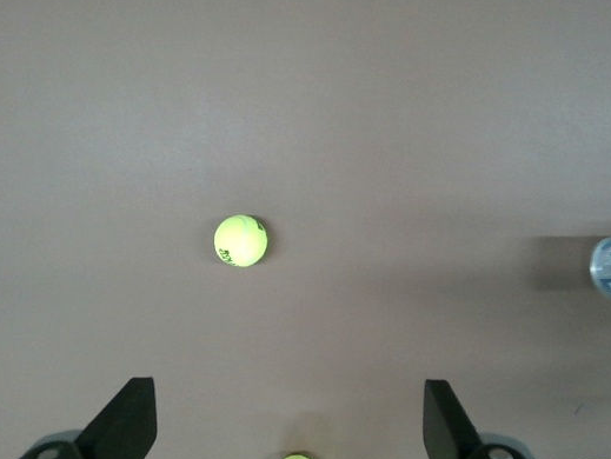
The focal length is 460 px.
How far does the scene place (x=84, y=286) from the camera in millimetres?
656

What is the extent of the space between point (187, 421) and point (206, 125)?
1.418ft

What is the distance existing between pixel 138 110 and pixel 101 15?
129 mm

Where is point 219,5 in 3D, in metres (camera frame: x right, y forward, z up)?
(-0.112, 0.600, 0.293)

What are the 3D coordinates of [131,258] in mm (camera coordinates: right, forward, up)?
(-245, 648, -41)

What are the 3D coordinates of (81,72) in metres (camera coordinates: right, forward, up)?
(-0.300, 0.618, 0.211)

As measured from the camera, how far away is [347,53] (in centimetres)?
60.0

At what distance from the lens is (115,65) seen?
24.21 inches

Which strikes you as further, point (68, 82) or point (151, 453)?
point (151, 453)

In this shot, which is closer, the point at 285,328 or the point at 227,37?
the point at 227,37

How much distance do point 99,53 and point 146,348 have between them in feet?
1.357

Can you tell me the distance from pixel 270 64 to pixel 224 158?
139 mm

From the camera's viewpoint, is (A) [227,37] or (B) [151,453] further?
(B) [151,453]

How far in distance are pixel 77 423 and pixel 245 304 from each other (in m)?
0.317

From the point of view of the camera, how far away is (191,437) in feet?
2.230

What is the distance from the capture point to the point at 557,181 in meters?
0.609

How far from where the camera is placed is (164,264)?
2.123 ft

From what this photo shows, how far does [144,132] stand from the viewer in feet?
2.049

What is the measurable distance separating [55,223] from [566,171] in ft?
2.328

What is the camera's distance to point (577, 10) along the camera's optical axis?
1.905 feet

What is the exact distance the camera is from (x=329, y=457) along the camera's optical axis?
67.4cm
